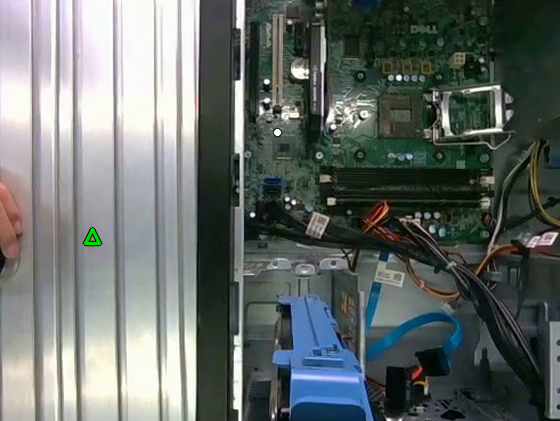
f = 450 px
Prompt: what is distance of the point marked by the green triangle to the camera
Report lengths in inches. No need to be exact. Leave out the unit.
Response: 17

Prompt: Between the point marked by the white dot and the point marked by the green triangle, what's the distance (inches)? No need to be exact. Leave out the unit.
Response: 8

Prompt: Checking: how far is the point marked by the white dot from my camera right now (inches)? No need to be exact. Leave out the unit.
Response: 17

